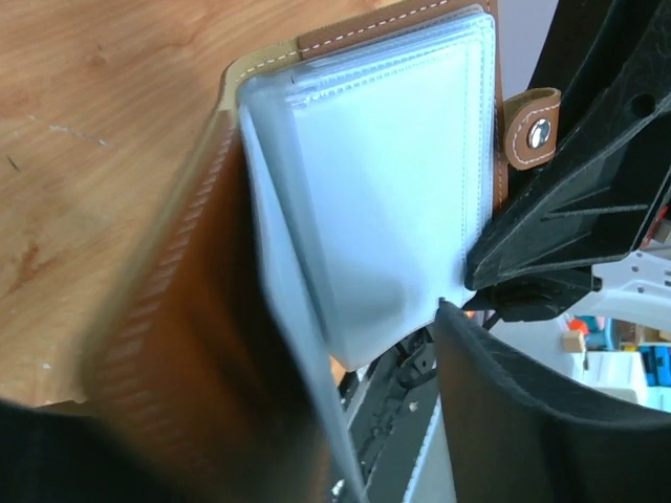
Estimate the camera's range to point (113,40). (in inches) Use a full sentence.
The camera sees point (113,40) at a depth of 9.9 in.
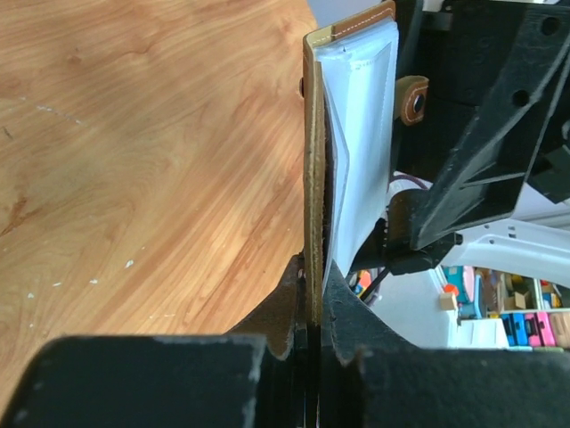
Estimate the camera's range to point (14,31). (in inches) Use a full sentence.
The camera sees point (14,31) at a depth of 9.6 in.
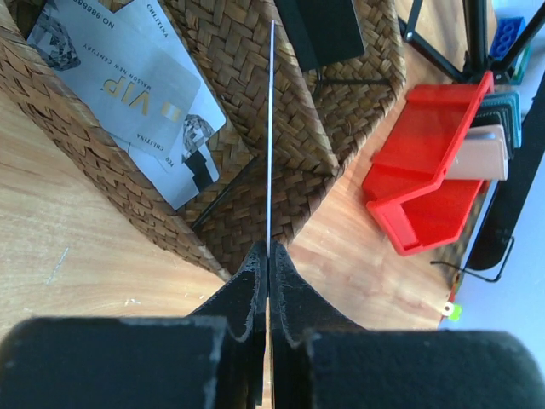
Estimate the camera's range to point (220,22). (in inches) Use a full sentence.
The camera sees point (220,22) at a depth of 7.4 in.
